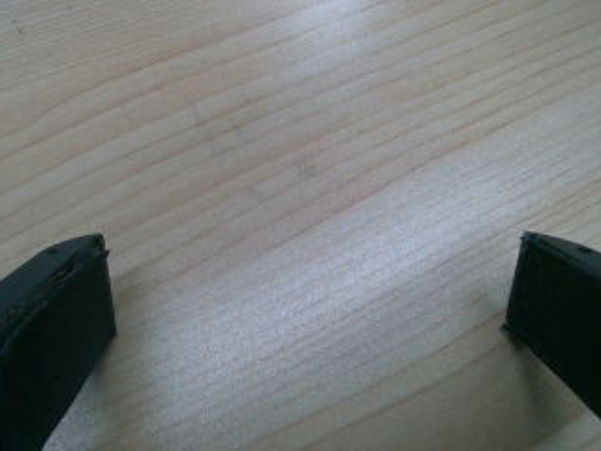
Prompt: Pixel [32, 425] to pixel [476, 399], how far? (in cm) No need to be exact. Number only.
Response: 9

Prompt: What depth would a depth sensor at the camera report for pixel [98, 273]? (in cm) No need to be exact. Number only.
Response: 8

Prompt: distance camera pixel [476, 399]
(in cm) No need to be exact. Number only.
Response: 9

Prompt: Using depth, how far is pixel [98, 273] from pixel [14, 233]? (in cm) No need to be exact. Number only.
Response: 4

